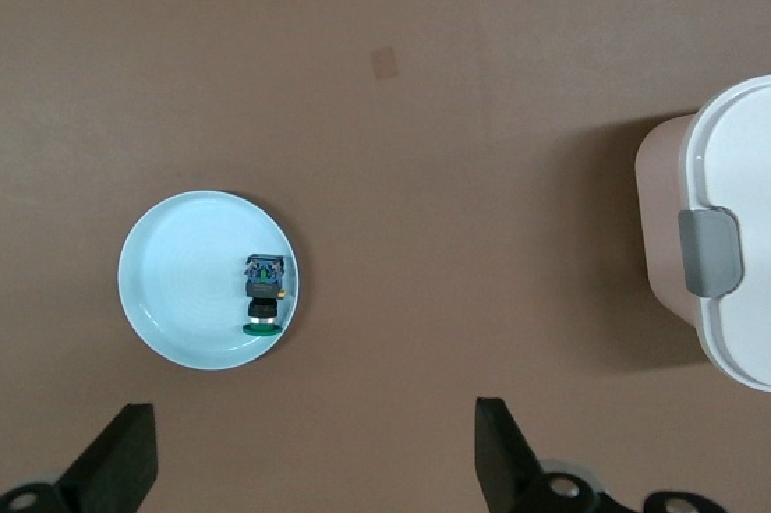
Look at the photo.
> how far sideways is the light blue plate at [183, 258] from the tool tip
Left 6.6 inches.
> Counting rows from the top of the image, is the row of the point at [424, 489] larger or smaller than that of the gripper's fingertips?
Larger.
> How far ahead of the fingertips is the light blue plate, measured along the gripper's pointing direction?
15.6 inches.
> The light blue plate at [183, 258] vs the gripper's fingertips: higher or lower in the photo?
Higher.
